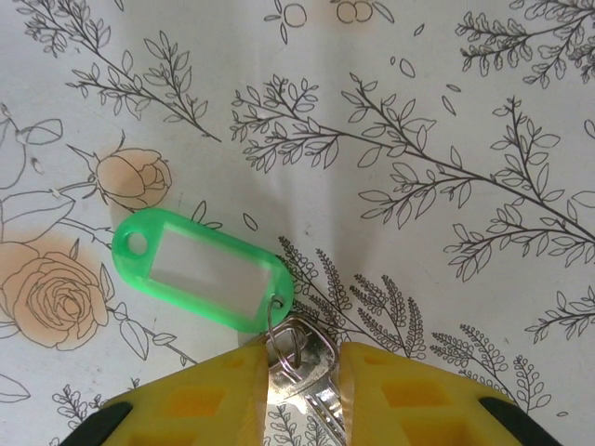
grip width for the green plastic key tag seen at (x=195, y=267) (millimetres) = 22
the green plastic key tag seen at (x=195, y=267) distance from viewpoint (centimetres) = 9.5
